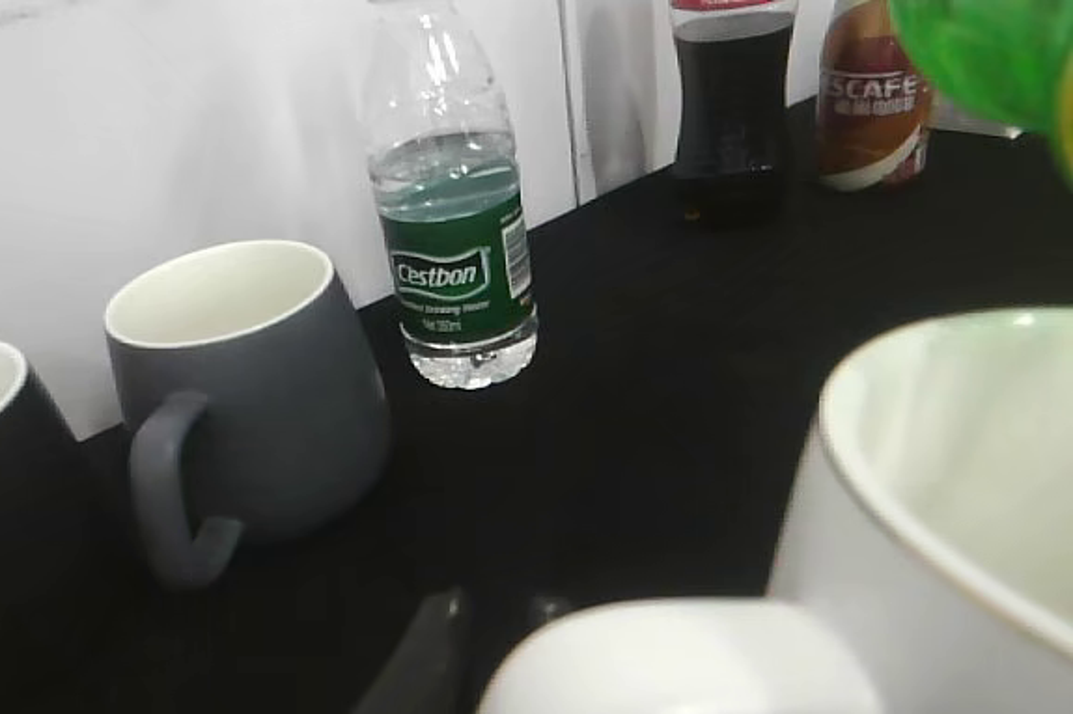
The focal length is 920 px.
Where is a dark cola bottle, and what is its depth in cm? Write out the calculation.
Position in the image: (726, 103)
Endpoints: (682, 111), (786, 111)
Apparent size = 786 - 682 = 104 px
Physical size ≈ 4.8 cm
Depth = focal length · physical size / apparent size = 920 · 4.8 / 104 = 42.5 cm
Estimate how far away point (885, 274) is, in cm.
39.7
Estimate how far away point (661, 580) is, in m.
0.268
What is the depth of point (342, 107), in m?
0.424
